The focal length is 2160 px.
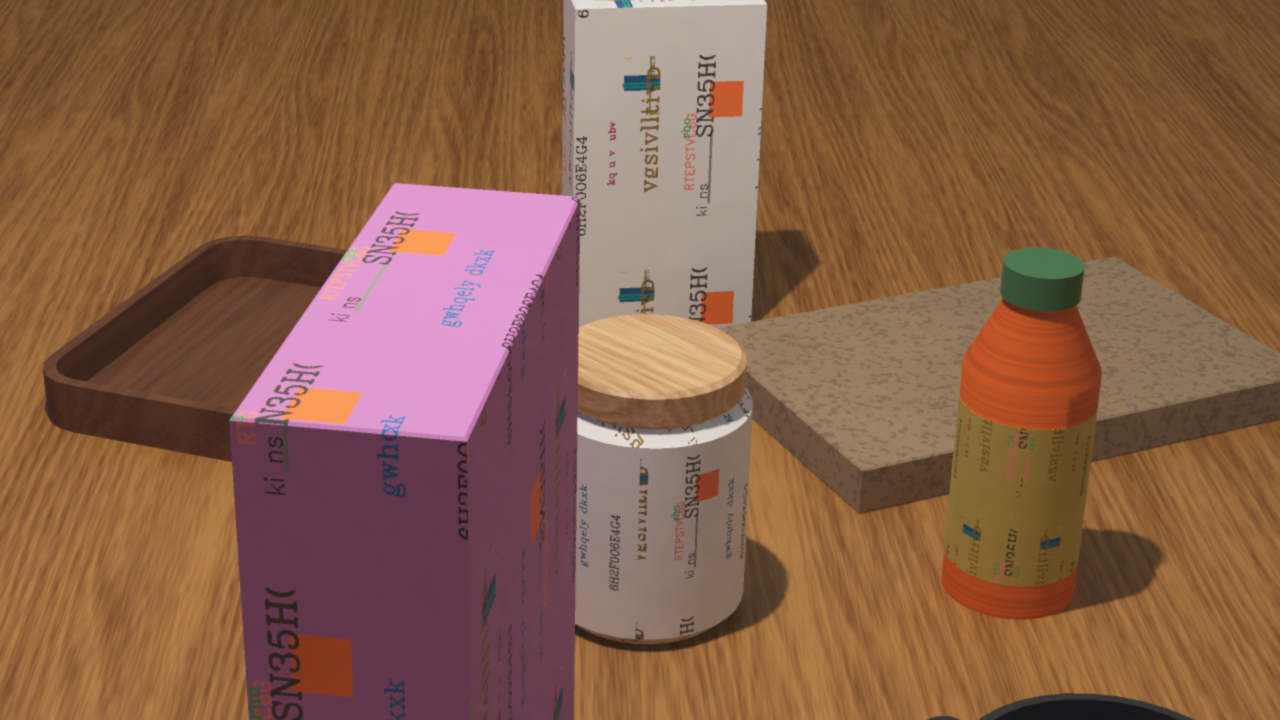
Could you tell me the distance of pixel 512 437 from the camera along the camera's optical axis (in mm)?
572

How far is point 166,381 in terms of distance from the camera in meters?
0.999

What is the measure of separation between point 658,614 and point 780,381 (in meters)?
0.199

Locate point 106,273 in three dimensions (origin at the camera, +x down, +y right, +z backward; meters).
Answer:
(-0.045, -0.276, -1.117)

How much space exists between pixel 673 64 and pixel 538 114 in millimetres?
362

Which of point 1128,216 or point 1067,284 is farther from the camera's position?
point 1128,216

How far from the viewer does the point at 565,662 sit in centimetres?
70.5

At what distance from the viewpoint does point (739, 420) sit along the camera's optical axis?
790 millimetres

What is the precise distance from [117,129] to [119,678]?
23.74 inches

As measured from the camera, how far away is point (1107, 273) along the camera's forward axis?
1.094m

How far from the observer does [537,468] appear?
0.617 meters

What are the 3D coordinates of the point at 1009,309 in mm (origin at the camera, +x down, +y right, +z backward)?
(-19, 137, -801)

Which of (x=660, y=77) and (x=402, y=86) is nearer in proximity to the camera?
(x=660, y=77)

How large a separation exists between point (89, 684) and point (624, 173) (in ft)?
1.225

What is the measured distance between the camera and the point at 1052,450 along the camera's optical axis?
80.4 cm

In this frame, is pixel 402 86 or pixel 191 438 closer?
pixel 191 438

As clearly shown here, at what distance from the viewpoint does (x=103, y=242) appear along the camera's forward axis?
115.5 centimetres

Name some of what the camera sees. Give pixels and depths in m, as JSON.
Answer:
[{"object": "box", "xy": [905, 369], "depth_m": 0.987}, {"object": "jar", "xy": [660, 477], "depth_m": 0.777}]
